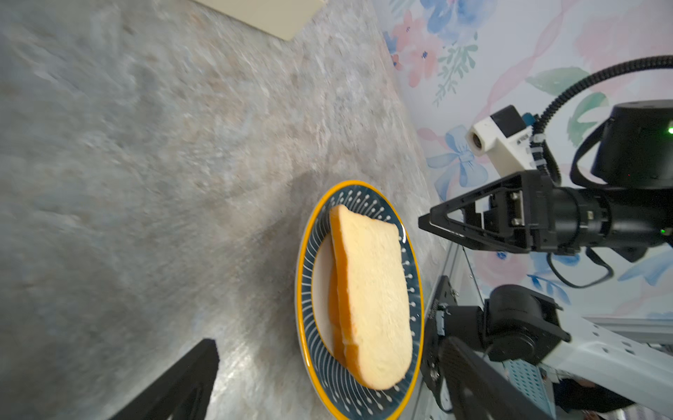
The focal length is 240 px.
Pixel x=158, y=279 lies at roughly 131 mm from the camera.
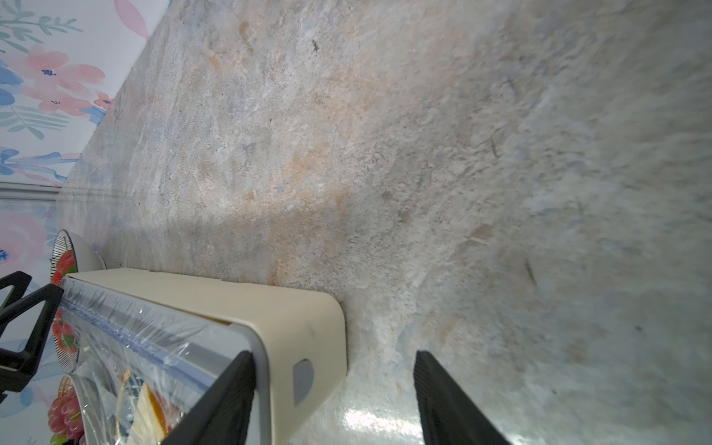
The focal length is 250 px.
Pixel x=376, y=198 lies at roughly 137 mm from the camera.
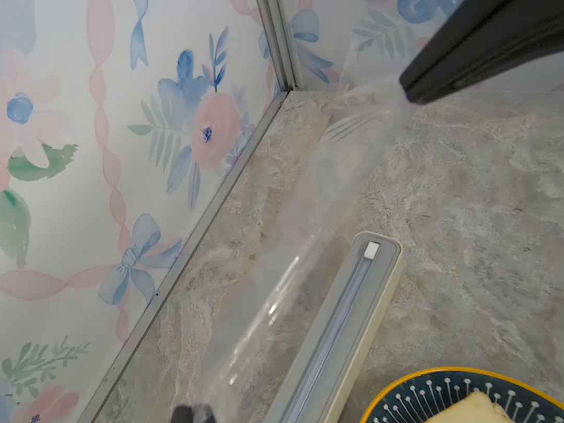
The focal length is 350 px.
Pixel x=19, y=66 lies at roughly 324 mm from the camera.
